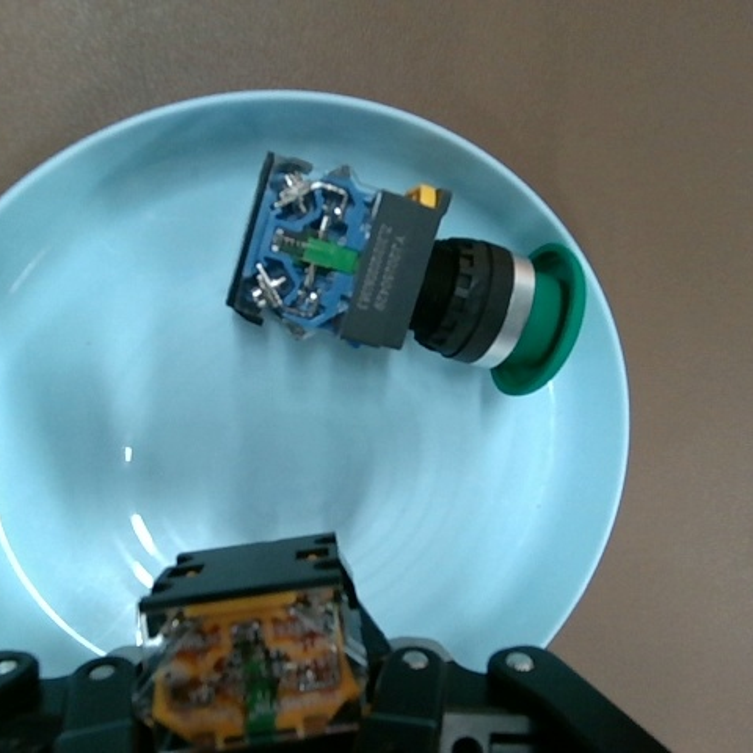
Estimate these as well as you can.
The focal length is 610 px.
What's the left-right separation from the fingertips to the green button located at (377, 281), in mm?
Probably 20 mm to the right.
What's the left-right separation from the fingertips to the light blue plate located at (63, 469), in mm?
Probably 59 mm to the left.
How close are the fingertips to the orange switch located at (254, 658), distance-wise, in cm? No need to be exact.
The orange switch located at (254, 658) is 7 cm away.
